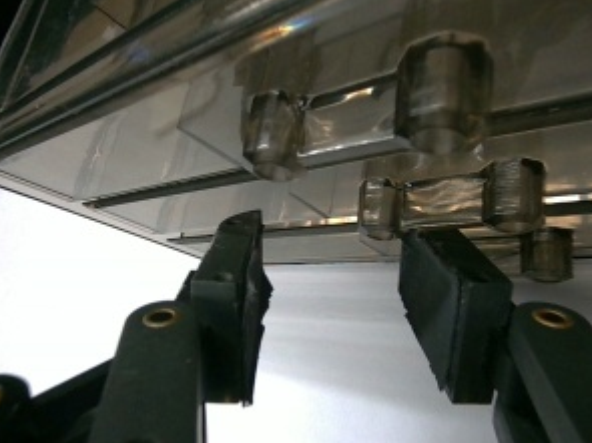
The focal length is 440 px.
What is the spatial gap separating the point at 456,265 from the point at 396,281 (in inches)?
2.63

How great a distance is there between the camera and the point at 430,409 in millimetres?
121

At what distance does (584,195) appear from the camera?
0.259 feet

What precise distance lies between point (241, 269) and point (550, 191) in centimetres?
5.8

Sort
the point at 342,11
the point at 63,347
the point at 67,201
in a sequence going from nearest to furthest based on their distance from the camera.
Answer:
the point at 342,11
the point at 67,201
the point at 63,347

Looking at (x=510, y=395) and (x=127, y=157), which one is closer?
(x=510, y=395)

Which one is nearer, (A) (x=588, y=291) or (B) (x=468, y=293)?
(B) (x=468, y=293)

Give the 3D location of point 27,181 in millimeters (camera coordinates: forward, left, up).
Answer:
(121, 75, 11)

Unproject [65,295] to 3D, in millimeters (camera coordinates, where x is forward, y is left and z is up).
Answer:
(273, 145, -47)

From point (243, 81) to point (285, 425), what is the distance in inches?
4.87

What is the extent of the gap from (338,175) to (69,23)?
0.10 metres

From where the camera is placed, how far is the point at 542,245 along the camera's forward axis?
97 millimetres

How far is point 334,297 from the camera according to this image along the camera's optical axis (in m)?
0.15

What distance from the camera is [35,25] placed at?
0.425 ft

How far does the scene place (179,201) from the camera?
0.10 metres

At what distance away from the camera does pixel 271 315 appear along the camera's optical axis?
0.17 m

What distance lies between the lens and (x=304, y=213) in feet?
0.31

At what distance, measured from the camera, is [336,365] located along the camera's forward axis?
143 millimetres

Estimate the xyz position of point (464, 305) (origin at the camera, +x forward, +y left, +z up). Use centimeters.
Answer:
(7.0, -2.7, -1.3)

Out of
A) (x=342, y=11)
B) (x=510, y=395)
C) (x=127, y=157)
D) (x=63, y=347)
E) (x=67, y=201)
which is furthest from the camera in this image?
(x=63, y=347)

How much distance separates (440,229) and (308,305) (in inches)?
3.16

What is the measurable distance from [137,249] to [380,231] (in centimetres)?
19.2

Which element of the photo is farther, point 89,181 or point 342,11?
point 89,181
